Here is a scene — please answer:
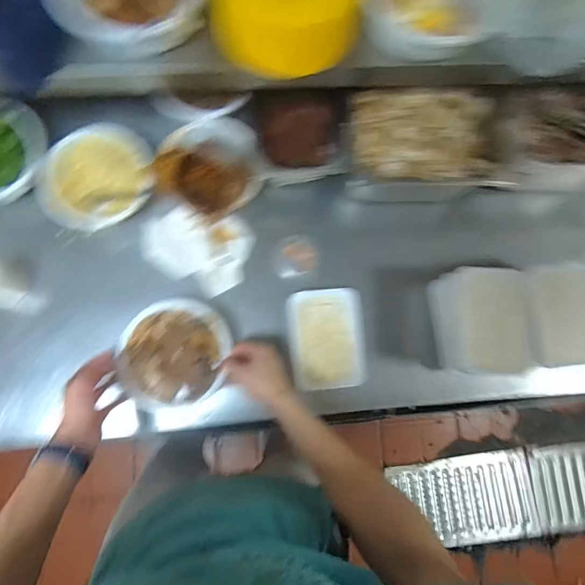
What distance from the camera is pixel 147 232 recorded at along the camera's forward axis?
0.670m

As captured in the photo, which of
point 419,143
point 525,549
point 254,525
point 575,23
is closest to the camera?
point 254,525

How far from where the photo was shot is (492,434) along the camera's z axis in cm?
145.4

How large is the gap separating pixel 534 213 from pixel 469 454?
1040 mm

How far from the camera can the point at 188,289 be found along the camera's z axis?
68.1 centimetres

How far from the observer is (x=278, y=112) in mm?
679

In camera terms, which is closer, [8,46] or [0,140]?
[8,46]

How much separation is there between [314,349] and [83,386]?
346mm

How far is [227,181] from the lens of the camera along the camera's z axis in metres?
0.665

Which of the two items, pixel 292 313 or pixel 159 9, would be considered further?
pixel 292 313

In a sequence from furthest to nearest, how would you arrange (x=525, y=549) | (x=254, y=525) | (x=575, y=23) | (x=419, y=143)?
(x=525, y=549) → (x=419, y=143) → (x=575, y=23) → (x=254, y=525)

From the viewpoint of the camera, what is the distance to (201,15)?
0.469 metres

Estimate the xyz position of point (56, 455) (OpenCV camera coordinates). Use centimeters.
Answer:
(-27.9, 19.3, 45.6)

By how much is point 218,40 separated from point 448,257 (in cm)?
59.3

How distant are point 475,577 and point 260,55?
5.325 feet

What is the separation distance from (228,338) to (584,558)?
1.680 m

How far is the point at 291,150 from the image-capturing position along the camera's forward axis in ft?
2.317

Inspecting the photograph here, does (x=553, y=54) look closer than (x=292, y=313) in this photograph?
Yes

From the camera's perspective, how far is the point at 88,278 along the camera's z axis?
66.9 centimetres

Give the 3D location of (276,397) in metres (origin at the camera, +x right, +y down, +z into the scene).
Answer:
(-0.023, 0.150, 0.551)

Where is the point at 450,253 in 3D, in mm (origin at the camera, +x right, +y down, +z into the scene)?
(335, -83, 819)

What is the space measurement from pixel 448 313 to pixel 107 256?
0.593 m

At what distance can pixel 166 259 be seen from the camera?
681 millimetres
